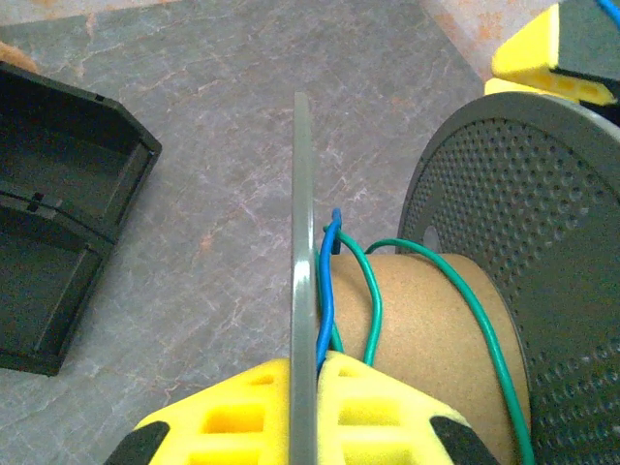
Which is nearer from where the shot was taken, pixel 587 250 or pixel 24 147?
pixel 587 250

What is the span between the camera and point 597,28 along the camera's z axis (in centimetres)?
19.3

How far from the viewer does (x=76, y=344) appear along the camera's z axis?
34.5cm

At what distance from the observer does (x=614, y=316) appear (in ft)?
0.314

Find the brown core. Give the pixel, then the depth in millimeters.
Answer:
[426, 329], 126 millimeters

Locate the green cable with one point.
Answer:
(373,300)

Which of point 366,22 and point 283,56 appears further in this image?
point 366,22

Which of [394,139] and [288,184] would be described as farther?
[394,139]

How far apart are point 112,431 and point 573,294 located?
14.34 inches

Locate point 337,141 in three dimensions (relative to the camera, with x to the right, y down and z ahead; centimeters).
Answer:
(4.4, -12.5, 52.1)

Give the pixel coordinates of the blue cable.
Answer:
(327, 281)

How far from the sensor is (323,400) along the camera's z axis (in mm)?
69

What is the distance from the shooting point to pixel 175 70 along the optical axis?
0.489 m

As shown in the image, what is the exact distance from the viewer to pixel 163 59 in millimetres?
489

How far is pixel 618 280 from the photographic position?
9.5cm

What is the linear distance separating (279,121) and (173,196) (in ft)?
0.574

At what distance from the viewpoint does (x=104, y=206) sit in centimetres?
35.4

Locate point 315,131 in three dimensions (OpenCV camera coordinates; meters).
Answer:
(0.014, -0.138, 0.517)

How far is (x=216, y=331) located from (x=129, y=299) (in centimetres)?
9.1

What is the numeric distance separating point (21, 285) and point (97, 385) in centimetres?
11.6
